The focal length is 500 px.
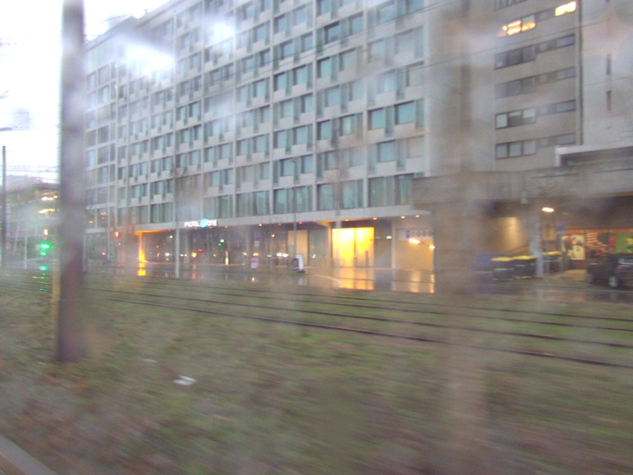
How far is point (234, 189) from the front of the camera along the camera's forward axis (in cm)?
5355

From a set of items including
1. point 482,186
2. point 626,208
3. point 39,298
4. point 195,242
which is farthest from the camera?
point 195,242

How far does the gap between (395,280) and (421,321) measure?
110 feet

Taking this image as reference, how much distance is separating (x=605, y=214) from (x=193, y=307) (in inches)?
1316

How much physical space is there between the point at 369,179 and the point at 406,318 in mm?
32989

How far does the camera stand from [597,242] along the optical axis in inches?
1419

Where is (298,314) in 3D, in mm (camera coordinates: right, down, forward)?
(-390, 1590, 10787)

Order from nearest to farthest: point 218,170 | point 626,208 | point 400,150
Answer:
point 626,208 → point 400,150 → point 218,170

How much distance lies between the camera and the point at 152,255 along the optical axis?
224ft

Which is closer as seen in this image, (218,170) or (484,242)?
(484,242)

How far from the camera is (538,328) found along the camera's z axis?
28.6ft

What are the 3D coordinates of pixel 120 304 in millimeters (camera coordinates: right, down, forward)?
(-5001, 1660, 12805)

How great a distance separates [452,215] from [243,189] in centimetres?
2259

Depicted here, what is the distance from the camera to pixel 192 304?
12586 millimetres

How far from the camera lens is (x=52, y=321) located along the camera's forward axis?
398 inches

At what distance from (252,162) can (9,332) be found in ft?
145

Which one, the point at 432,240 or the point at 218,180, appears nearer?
the point at 432,240

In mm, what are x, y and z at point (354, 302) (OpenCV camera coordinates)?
(1007, 1664, 13155)

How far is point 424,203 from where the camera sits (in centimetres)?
3528

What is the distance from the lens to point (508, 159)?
46113 mm

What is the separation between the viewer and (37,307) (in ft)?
41.0

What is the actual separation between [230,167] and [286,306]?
43.5 meters

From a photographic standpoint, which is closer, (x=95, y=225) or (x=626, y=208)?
(x=626, y=208)
